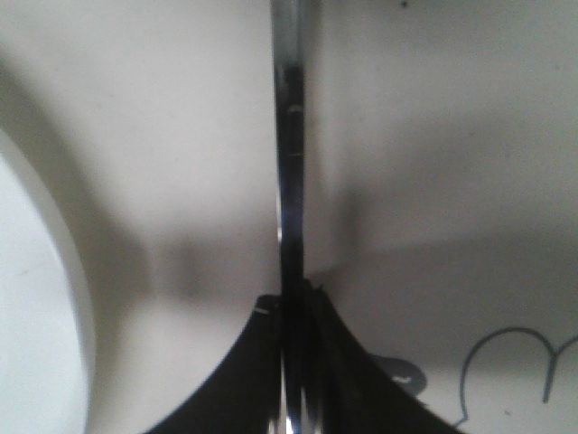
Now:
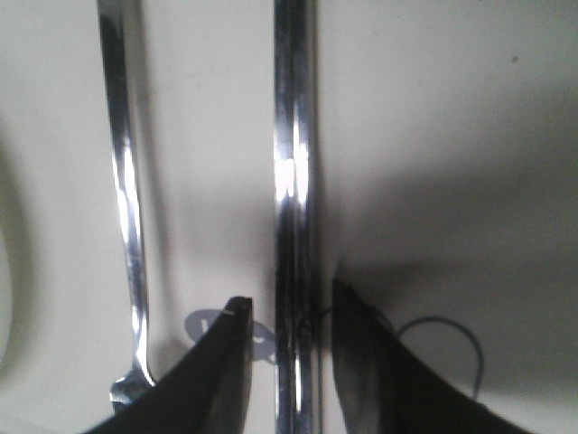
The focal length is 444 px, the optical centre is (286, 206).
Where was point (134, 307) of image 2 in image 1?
hidden
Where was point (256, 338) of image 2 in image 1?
[400, 378]
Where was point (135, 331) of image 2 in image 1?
hidden
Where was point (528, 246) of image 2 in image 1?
out of view
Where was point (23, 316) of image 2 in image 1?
[96, 390]
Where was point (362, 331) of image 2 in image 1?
on the gripper
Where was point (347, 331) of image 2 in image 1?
on the gripper
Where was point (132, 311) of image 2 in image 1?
hidden
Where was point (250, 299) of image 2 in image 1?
on the gripper
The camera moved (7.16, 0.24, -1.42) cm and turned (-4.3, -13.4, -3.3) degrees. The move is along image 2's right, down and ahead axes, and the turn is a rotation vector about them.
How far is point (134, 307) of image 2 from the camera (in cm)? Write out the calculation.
In image 1: hidden, so can't triangulate
Estimated depth ≈ 14.9 cm
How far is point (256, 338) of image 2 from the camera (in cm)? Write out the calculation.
In image 1: (400, 378)
Lens distortion: small
Without the rotation = (400, 378) rotated by (4.3, 13.4, 3.3) degrees = (505, 364)
Parallax in x = 505 − 256 = 249 px
Pixels from centre = 505 − 286 = 219 px
Depth = (focal length × move right − pixels from centre × move ahead) ÷ parallax = (444 × 7.16 − 219 × (-1.42)) ÷ 249 = (3179.04 − (-310.98)) ÷ 249 = 3490.02 ÷ 249 = 14.0 cm
